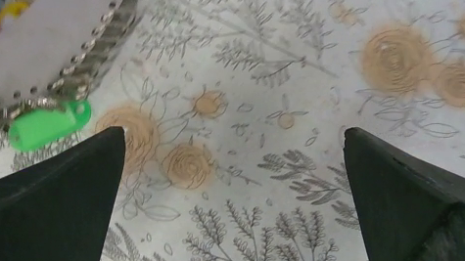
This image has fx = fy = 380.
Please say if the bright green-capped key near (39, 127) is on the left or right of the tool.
Hmm, left.
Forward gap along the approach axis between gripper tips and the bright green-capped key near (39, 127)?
44mm.
